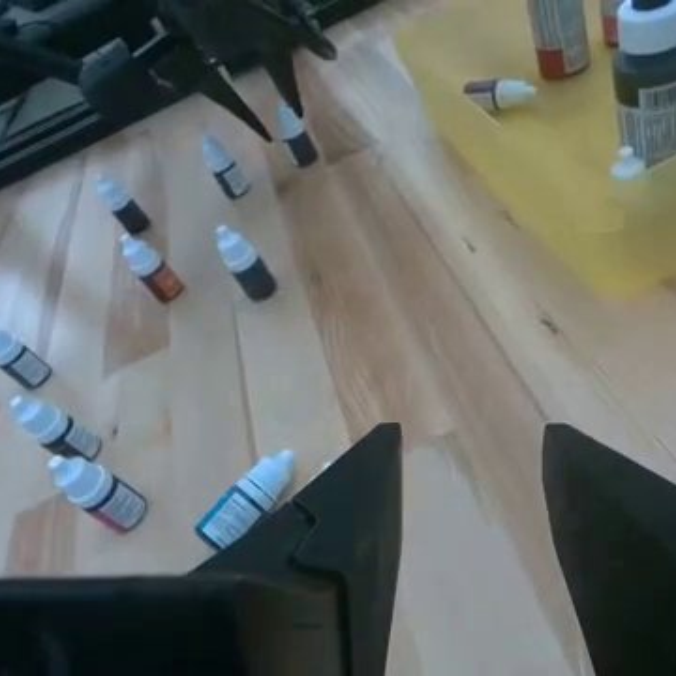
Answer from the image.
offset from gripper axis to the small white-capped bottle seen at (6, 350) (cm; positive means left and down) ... 25.4, 7.5
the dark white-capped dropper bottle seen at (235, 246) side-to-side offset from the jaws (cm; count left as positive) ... 11.1
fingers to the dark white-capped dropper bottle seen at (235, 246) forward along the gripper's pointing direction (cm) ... 23.7
